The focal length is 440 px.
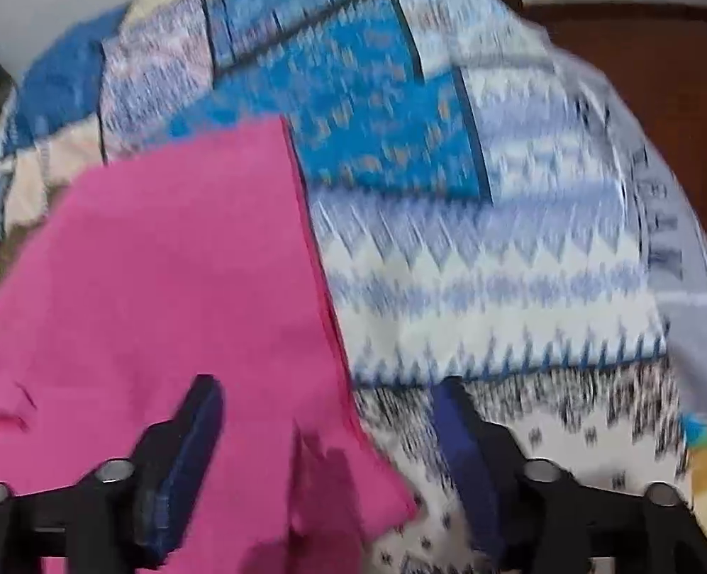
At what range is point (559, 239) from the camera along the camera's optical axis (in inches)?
9.28

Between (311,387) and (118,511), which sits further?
(311,387)

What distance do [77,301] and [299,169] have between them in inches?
6.33

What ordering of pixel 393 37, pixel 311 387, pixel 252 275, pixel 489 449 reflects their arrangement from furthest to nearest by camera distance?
1. pixel 393 37
2. pixel 252 275
3. pixel 311 387
4. pixel 489 449

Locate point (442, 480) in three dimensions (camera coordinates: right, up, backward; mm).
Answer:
(44, -93, -193)

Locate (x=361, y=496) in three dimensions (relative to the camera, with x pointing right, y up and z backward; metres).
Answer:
(0.005, -0.094, -0.181)

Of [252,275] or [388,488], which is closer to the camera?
[388,488]

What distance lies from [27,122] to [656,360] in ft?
2.553

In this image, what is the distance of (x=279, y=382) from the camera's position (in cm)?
21.3

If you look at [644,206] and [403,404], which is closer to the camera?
[403,404]

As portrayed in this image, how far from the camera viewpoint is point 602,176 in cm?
25.2

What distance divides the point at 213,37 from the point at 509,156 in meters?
0.410

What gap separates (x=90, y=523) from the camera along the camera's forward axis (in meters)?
0.057

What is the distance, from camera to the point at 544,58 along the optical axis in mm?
305

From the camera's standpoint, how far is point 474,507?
82mm

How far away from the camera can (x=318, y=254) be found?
9.63 inches

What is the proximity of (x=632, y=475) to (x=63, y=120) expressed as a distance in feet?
2.325

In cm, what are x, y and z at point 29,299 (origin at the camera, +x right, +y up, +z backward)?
(-20.8, -0.9, -22.7)

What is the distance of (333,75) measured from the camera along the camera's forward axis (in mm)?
364

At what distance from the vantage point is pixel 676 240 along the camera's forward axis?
0.804 ft

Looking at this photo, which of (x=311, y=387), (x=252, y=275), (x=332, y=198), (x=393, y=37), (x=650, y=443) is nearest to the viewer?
(x=650, y=443)

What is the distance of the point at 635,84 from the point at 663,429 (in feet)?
4.420

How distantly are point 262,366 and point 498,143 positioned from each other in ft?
0.687
